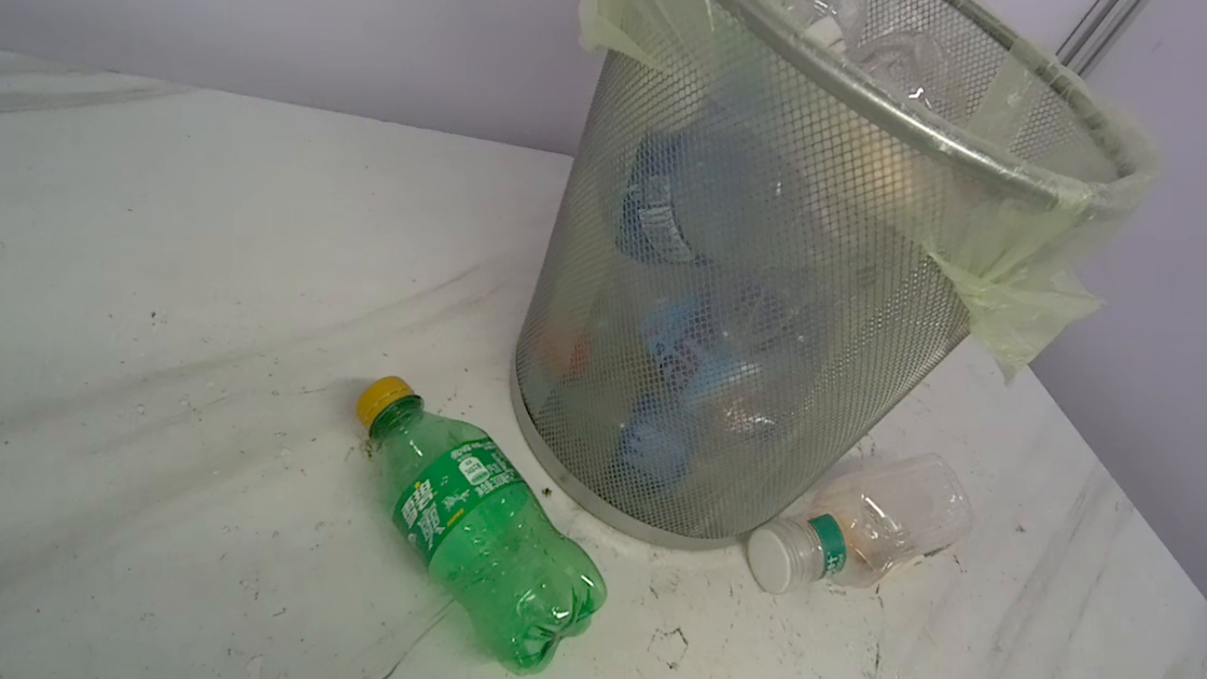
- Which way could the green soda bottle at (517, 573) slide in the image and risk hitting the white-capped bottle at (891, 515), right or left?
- right
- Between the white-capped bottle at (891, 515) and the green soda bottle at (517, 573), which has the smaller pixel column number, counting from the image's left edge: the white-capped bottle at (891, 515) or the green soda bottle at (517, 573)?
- the green soda bottle
